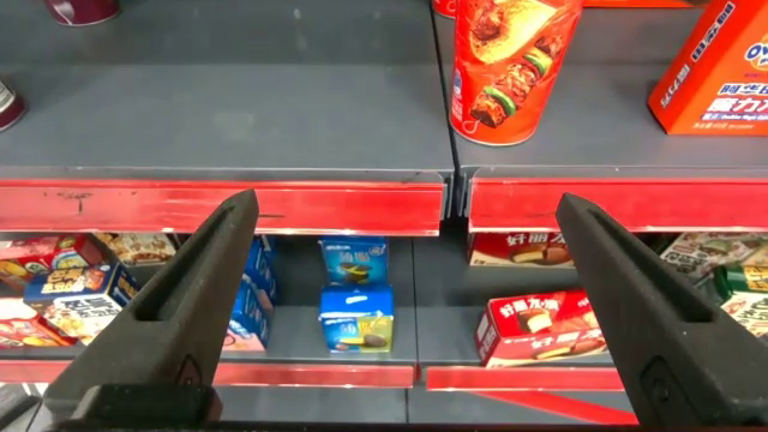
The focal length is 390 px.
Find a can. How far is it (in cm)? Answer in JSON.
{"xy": [513, 31], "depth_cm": 22.2}
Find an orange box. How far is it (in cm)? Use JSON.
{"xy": [708, 101], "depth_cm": 26.2}
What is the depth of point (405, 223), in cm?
27.8
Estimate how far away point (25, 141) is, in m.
0.30
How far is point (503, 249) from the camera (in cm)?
66.1
